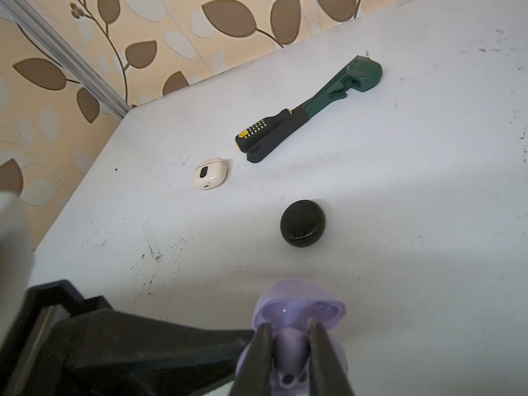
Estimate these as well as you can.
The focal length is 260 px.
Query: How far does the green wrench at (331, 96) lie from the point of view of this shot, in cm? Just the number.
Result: 38.3
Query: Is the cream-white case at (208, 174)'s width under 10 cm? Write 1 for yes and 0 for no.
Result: 1
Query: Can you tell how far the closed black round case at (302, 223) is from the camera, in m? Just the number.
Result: 0.267
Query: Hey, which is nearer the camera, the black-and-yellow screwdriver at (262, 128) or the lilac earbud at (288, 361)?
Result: lilac earbud
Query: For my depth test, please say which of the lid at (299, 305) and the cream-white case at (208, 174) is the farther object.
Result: cream-white case
